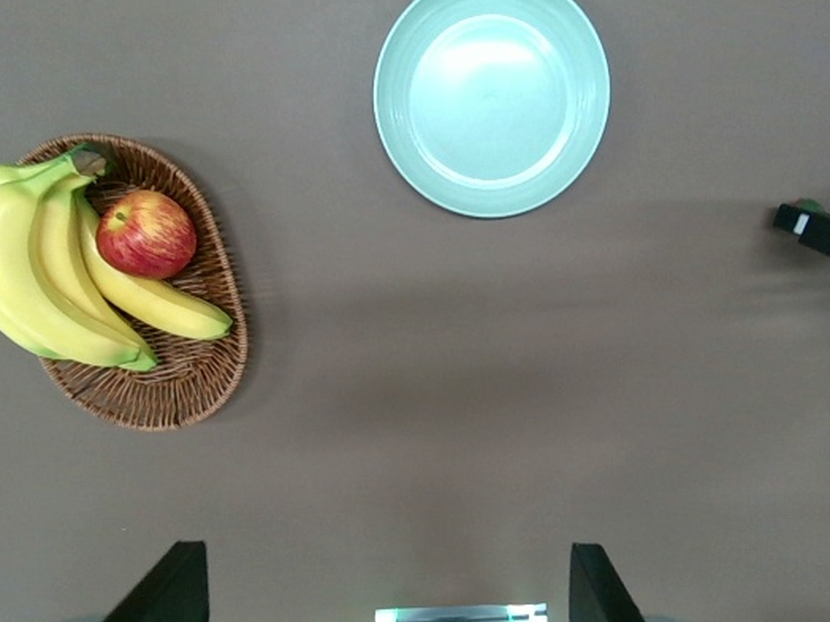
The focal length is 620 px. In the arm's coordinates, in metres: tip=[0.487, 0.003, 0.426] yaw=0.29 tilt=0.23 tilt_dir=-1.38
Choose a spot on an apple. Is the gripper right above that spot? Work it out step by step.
Apple: pixel (144, 231)
Spot straight below the gripper: (427, 247)
Offset right in the picture ≈ -0.226 m
Offset up in the picture ≈ 0.032 m
Picture right, in the arm's axes = (cos(yaw), sin(yaw)) = (cos(0.29), sin(0.29)) = (0.958, 0.286)
Picture up, in the arm's axes = (-sin(yaw), cos(yaw)) = (-0.286, 0.958)
Move = offset right × picture right + offset up × picture up = -0.226 × (0.958, 0.286) + 0.032 × (-0.286, 0.958) = (-0.226, -0.034) m
New position = tip + move = (0.487, 0.003) + (-0.226, -0.034) = (0.261, -0.031) m
Distance to move = √((-0.226)² + (-0.034)²) = 0.229 m
Lined up (within 0.02 m)? 0.229 ≥ 0.02, so no
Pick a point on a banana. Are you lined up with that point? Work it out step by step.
Banana: pixel (3, 227)
Spot straight below the gripper: (427, 247)
Offset right in the picture ≈ -0.312 m
Offset up in the picture ≈ 0.045 m
Picture right, in the arm's axes = (cos(yaw), sin(yaw)) = (cos(0.29), sin(0.29)) = (0.958, 0.286)
Picture up, in the arm's axes = (-sin(yaw), cos(yaw)) = (-0.286, 0.958)
Move = offset right × picture right + offset up × picture up = -0.312 × (0.958, 0.286) + 0.045 × (-0.286, 0.958) = (-0.312, -0.046) m
New position = tip + move = (0.487, 0.003) + (-0.312, -0.046) = (0.175, -0.043) m
Distance to move = √((-0.312)² + (-0.046)²) = 0.315 m
Lined up (within 0.02 m)? 0.315 ≥ 0.02, so no
